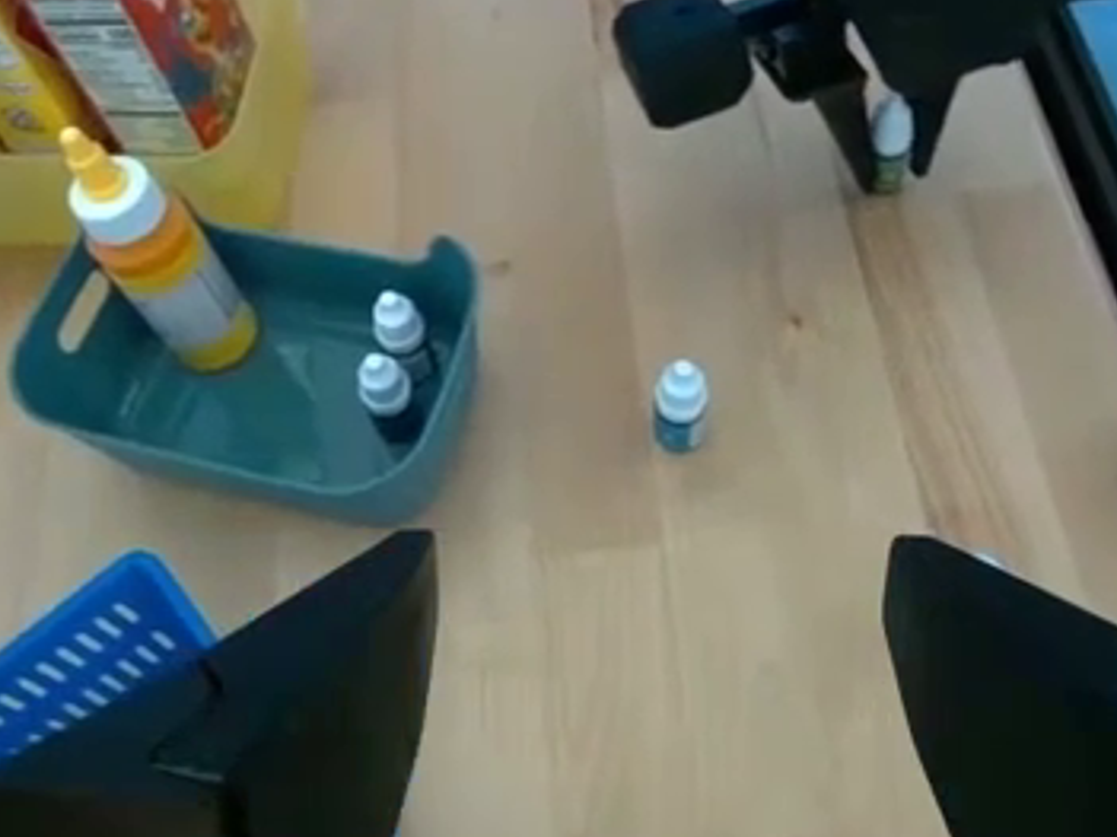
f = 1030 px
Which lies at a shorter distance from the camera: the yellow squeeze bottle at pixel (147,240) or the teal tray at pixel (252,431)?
Looks like the yellow squeeze bottle.

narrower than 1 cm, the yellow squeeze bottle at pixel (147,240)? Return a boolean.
False

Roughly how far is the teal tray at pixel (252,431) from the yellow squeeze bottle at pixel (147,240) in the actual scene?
Straight line: 8.8 cm.

